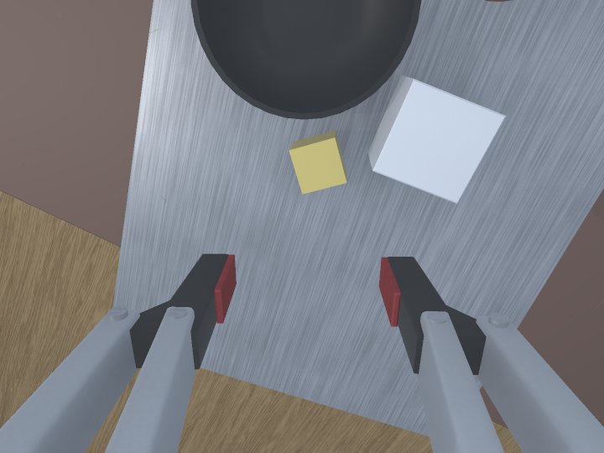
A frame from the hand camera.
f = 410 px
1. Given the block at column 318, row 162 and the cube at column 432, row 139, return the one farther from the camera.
The block.
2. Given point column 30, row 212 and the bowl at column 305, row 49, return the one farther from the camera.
Point column 30, row 212.
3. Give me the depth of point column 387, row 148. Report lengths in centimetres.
Approx. 18.6 cm.
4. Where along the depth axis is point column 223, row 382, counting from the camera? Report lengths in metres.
Approx. 1.345 m.
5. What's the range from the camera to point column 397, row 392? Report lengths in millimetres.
Approx. 290 mm.
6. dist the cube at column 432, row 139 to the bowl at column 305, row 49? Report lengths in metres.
Approx. 0.080 m.
